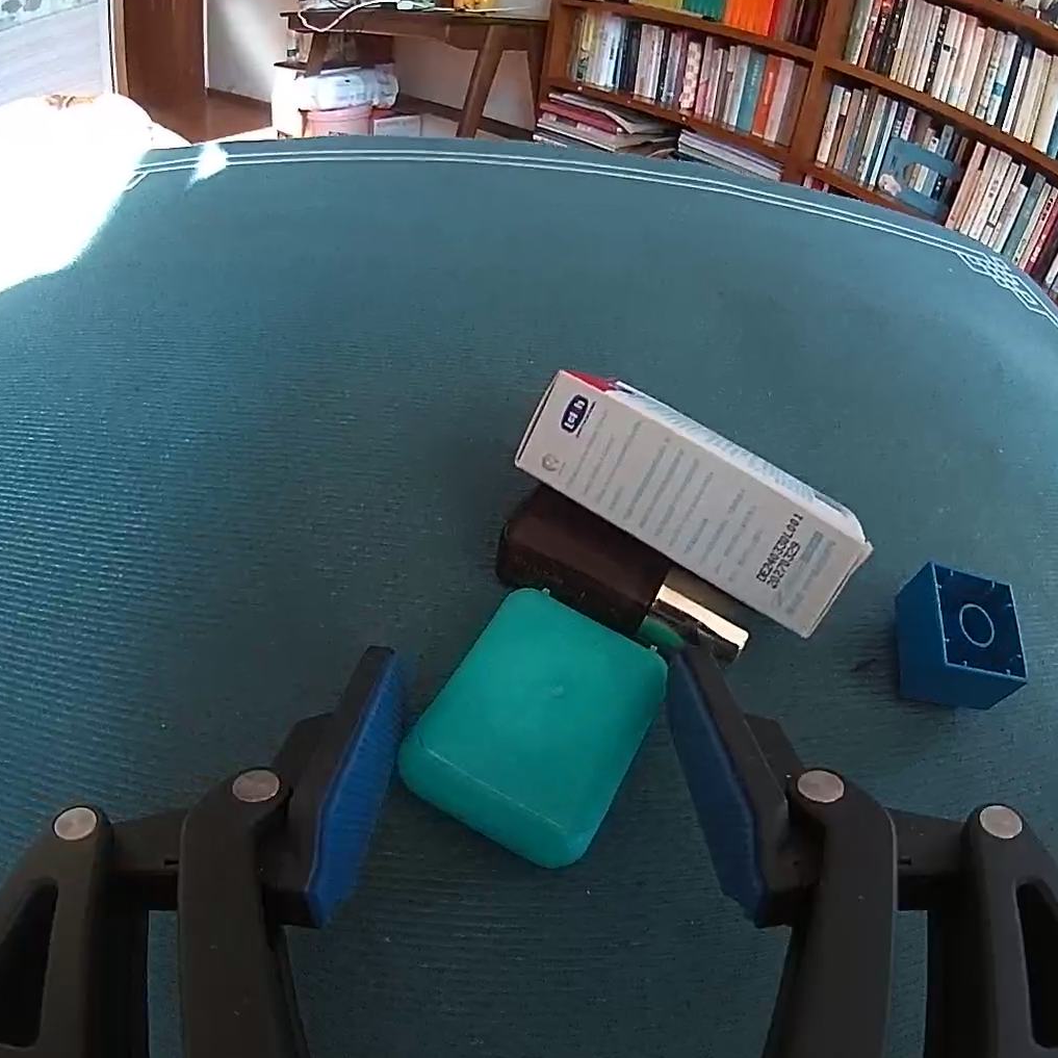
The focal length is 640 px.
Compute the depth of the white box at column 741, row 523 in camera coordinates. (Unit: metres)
0.122 metres.
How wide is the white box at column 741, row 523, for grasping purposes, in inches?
1.0 inches.
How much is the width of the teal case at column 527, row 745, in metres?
0.036 metres.
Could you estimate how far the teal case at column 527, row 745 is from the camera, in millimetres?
106 millimetres.
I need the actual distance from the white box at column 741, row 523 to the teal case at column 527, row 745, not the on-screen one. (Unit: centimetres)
5.9 centimetres.
